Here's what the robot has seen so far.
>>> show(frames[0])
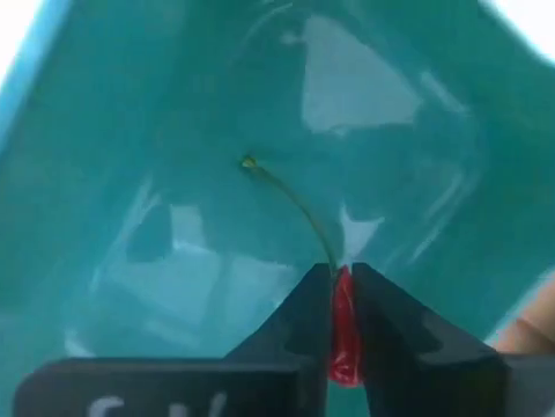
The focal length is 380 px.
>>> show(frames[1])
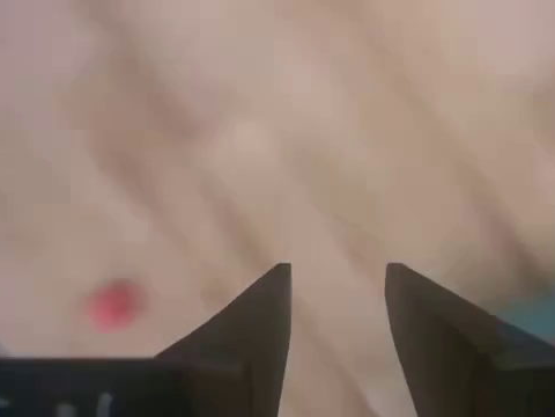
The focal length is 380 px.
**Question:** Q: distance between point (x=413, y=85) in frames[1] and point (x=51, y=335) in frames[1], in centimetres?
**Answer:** approx. 29.1 cm

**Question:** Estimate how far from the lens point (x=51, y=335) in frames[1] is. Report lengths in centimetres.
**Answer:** approx. 27.0 cm

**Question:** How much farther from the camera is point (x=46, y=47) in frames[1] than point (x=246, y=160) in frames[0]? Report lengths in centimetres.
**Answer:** 10.8 cm

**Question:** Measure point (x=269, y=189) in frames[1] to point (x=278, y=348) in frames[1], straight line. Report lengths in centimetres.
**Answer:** approx. 16.0 cm

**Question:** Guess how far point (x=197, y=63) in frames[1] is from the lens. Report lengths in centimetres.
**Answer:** approx. 22.8 cm

